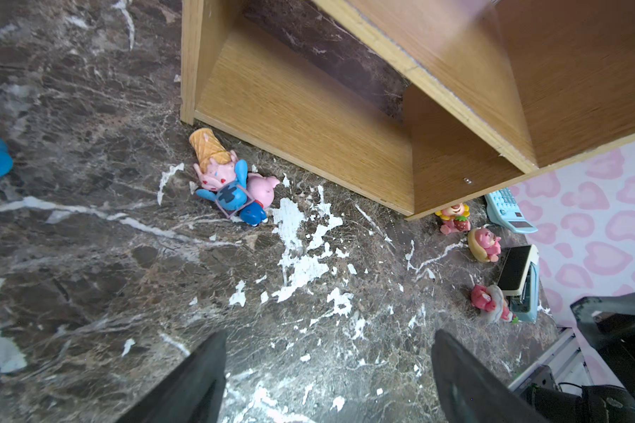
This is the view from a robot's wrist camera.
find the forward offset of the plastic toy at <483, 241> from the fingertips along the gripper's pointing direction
29.6 centimetres
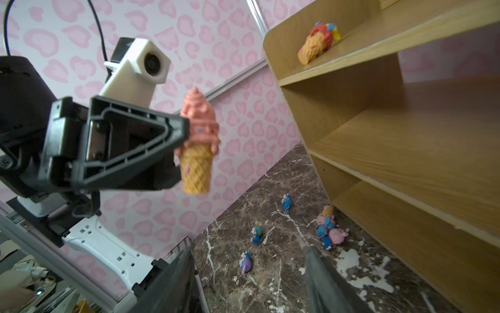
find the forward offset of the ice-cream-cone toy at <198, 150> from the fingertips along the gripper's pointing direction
5.5 centimetres
